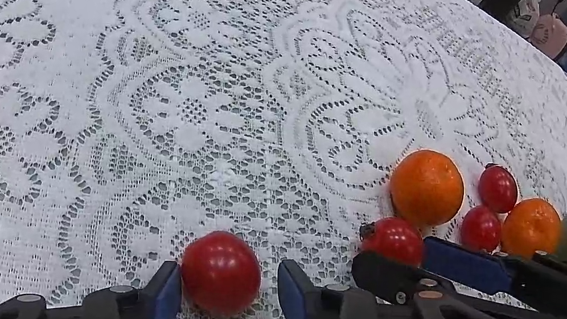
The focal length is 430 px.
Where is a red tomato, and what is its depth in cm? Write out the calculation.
Pixel: (220, 272)
Edge pixels: (197, 239), (242, 312)
Size in pixels = √((242 - 197)² + (312 - 239)²) = 86 px
True size ≈ 3.2 cm
Depth = focal length · true size / size in pixels = 430 · 3.2 / 86 = 16.0 cm
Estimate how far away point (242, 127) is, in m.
0.225
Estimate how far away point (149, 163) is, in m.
0.194
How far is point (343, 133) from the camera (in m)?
0.251
